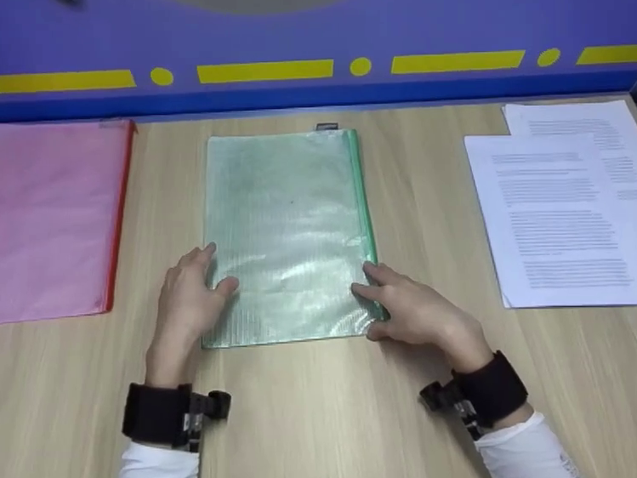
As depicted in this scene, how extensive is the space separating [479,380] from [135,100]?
0.665 meters

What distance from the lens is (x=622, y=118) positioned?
758mm

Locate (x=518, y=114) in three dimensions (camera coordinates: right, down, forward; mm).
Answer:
(336, -210, 768)

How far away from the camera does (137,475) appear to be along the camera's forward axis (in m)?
0.414

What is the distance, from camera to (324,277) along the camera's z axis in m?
0.622

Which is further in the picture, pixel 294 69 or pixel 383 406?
pixel 294 69

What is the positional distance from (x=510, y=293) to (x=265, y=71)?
1.661 ft

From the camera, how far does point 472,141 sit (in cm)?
74.0

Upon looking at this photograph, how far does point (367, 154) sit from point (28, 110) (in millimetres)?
566

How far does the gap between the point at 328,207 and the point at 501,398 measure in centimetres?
35.2

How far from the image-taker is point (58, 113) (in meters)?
0.755

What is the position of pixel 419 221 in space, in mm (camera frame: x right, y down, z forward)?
(149, -26, 665)

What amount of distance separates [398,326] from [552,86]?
58.6cm

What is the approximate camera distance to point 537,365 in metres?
0.562

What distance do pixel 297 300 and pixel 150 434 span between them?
0.798ft

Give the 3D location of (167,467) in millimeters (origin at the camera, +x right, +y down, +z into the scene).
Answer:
(-144, 218, 422)

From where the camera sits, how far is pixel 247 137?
739 millimetres

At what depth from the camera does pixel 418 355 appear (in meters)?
0.566

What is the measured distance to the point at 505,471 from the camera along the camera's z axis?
17.51 inches
